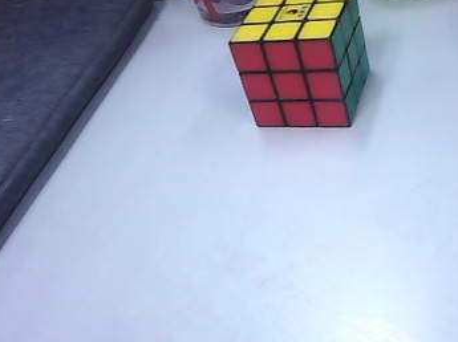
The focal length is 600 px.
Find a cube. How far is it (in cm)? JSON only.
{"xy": [299, 47], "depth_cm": 30.9}
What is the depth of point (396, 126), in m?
0.33
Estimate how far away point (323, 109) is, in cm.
33.2
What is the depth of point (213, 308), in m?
0.26
